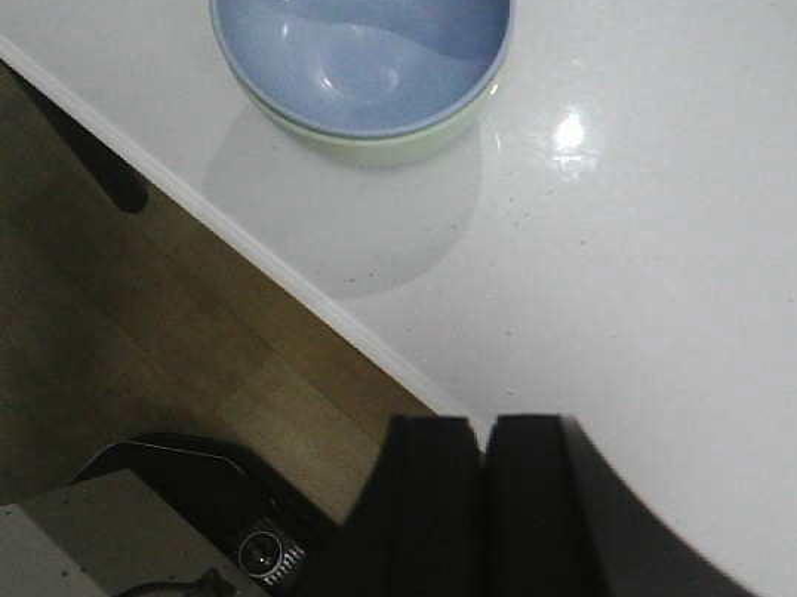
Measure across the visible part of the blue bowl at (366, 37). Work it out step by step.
Actual span ≈ 12.8 cm
Edge pixels: (217, 37), (508, 37)
Span in the image = 508 - 217 = 291 px
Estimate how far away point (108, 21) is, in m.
0.410
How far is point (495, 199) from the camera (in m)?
0.375
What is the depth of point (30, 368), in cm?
112.3
